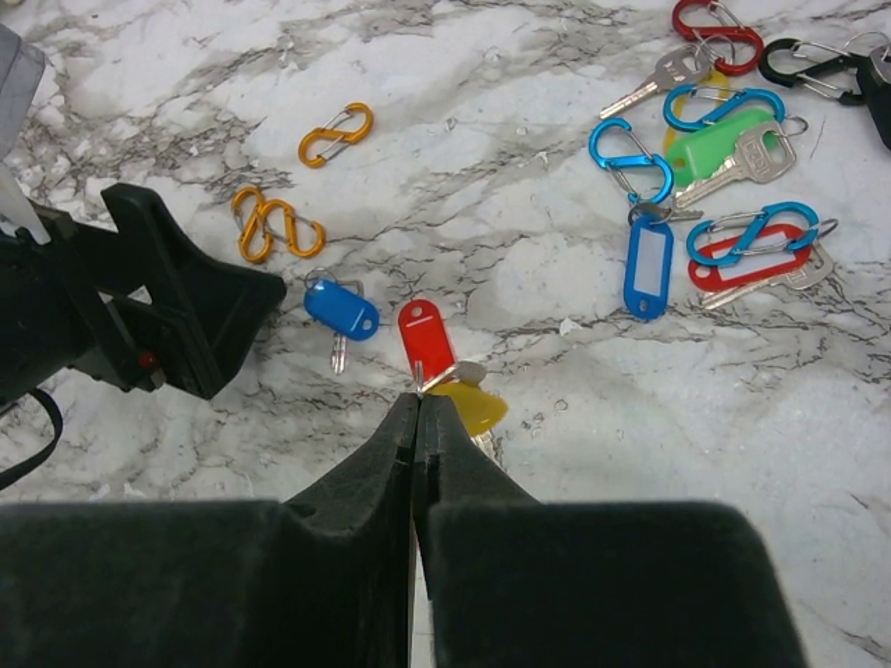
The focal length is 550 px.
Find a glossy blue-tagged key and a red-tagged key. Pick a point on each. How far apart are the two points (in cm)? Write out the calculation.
Glossy blue-tagged key: pixel (344, 312), depth ~ 29.6 cm
Red-tagged key: pixel (422, 327), depth ~ 27.9 cm
Gap across the image ~ 4.4 cm
Depth gap = 29.6 - 27.9 = 1.7 cm
Straight-line distance = sqrt(gap across the image**2 + depth gap**2) = sqrt(4.4**2 + 1.7**2) = 4.7 cm
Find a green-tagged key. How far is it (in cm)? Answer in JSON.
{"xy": [698, 153], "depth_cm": 24.7}
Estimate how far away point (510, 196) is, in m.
0.28
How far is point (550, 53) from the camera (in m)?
0.29
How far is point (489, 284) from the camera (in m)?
0.28
